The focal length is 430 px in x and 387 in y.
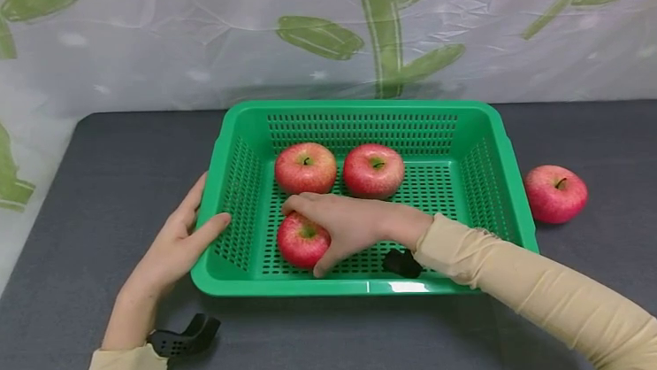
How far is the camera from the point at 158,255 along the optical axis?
1.365ft

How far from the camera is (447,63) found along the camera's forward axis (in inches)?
22.01

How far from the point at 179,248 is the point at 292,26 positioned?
0.287 metres

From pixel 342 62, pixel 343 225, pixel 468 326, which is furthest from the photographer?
pixel 342 62

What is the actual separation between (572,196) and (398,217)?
0.250m

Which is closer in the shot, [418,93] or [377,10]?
[377,10]

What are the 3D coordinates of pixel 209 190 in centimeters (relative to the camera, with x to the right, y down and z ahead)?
(-12.8, 0.6, 47.8)

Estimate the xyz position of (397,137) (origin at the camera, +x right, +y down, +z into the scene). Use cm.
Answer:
(9.7, -7.3, 58.4)

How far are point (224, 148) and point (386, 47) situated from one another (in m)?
0.249

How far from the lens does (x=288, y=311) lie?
0.509m

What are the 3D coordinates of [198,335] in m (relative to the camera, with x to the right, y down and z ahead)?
(-0.123, 0.158, 0.435)

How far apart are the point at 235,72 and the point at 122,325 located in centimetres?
35.2

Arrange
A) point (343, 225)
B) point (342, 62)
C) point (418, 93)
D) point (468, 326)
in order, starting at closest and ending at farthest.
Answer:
point (343, 225)
point (468, 326)
point (342, 62)
point (418, 93)

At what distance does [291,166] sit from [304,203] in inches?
3.36

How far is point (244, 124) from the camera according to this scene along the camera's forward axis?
539mm

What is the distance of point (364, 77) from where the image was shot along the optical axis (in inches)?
23.46

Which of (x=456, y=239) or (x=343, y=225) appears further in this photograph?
(x=343, y=225)

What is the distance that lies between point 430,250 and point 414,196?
0.211 meters

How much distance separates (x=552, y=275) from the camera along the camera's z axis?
1.108ft

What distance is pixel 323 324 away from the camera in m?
0.505

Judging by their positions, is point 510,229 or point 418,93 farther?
point 418,93

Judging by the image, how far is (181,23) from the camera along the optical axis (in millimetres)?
474

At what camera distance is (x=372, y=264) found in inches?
17.50
